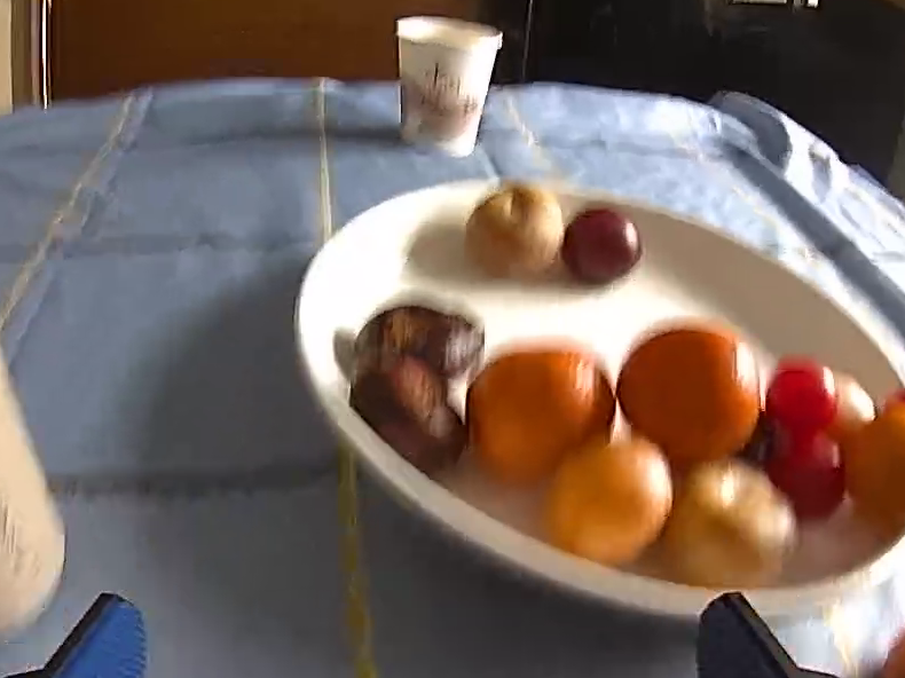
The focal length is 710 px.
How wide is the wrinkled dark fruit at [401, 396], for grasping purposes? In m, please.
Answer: About 0.037m, judging by the image.
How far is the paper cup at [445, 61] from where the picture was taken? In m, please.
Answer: Roughly 0.422m from the viewpoint.
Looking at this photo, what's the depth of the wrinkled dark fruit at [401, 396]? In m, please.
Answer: It's about 0.204m away.
